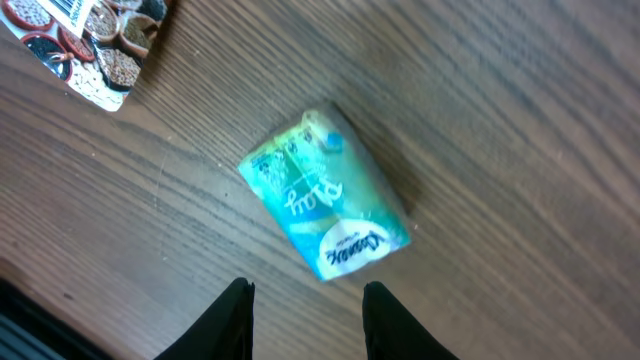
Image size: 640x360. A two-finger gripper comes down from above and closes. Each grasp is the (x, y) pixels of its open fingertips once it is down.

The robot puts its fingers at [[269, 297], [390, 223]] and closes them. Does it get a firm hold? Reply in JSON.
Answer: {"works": false, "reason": "finger_hits_object"}

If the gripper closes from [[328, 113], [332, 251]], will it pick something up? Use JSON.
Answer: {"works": false, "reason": "too_narrow"}

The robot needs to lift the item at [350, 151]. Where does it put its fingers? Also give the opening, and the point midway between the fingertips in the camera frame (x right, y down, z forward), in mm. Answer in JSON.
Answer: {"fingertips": [[271, 233], [405, 134]], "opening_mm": 89, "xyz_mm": [8, 5, 163]}

